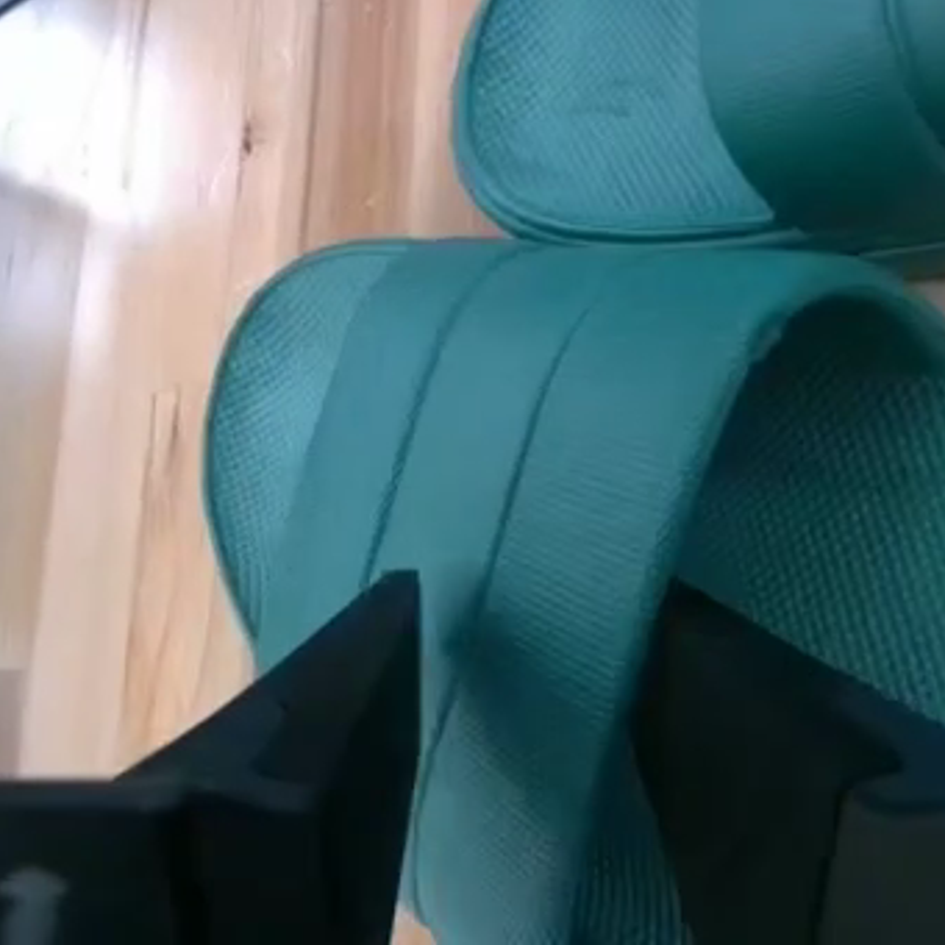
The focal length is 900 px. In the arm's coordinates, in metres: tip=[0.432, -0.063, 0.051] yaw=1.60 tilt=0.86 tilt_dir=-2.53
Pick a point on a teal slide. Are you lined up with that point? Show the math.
Teal slide: at (660, 476)
Spot straight below the gripper: (525, 610)
Gap right in the image ≈ 0.022 m
Gap up in the image ≈ 0.009 m
Image right, in the arm's axes = (cos(yaw), sin(yaw)) = (cos(1.60), sin(1.60)) = (-0.029, 1.000)
Image up, in the arm's axes = (-sin(yaw), cos(yaw)) = (-1.000, -0.029)
Move = gap right × image right + gap up × image up = 0.022 × (-0.029, 1.000) + 0.009 × (-1.000, -0.029) = (-0.010, 0.022) m
New position = tip + move = (0.432, -0.063) + (-0.010, 0.022) = (0.422, -0.041) m
Length of the move = √((-0.010)² + 0.022²) = 0.024 m
Lined up (within 0.02 m)? 0.024 ≥ 0.02, so no
